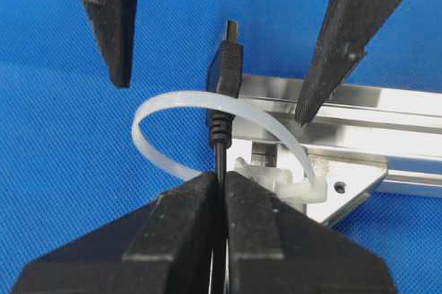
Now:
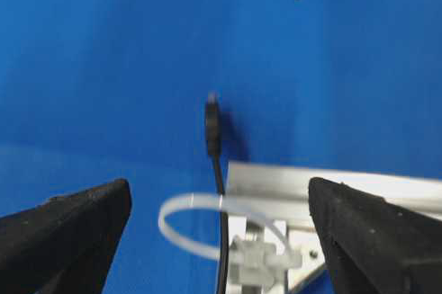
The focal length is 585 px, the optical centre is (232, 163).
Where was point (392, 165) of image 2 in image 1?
[433, 83]
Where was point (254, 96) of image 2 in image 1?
[261, 0]
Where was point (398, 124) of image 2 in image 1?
[439, 34]
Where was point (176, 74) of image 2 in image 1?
out of view
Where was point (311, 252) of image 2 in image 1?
[338, 184]
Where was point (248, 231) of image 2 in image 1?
[254, 156]
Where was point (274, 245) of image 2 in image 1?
[289, 171]
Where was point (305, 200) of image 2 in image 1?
[329, 118]
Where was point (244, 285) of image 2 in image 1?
hidden
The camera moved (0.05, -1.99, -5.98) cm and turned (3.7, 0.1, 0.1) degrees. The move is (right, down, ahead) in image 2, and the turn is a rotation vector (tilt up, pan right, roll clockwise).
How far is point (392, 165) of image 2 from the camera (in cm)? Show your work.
Match in image 1: (433, 83)
Lens distortion: small
Without the rotation = (433, 83) rotated by (-3.7, -0.1, -0.1) degrees = (430, 121)
Parallax in y = 121 − 165 = -44 px
Pixels from centre = 121 − 163 = -42 px
Depth = (focal length × move down − pixels from centre × move ahead) ÷ parallax = (585 × (-1.99) − (-42) × (-5.98)) ÷ (-44) = (-1164.15 − 251.16) ÷ (-44) = -1415.31 ÷ (-44) = 32.2 cm
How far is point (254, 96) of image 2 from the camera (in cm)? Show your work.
Match in image 1: (261, 0)
Lens distortion: small
Without the rotation = (261, 0) rotated by (-3.7, -0.1, -0.1) degrees = (259, 40)
Parallax in y = 40 − 96 = -56 px
Pixels from centre = 40 − 163 = -123 px
Depth = (focal length × move down − pixels from centre × move ahead) ÷ parallax = (585 × (-1.99) − (-123) × (-5.98)) ÷ (-56) = (-1164.15 − 735.54) ÷ (-56) = -1899.69 ÷ (-56) = 33.9 cm
